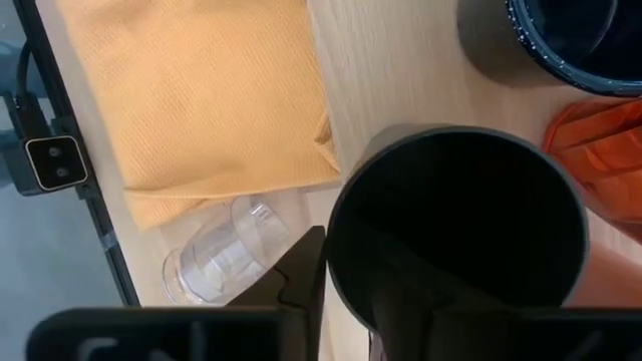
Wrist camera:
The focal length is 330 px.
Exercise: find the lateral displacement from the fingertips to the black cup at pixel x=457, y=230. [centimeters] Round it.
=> 6 cm to the right
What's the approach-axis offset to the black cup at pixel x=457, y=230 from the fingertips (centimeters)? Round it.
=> Roughly 4 cm
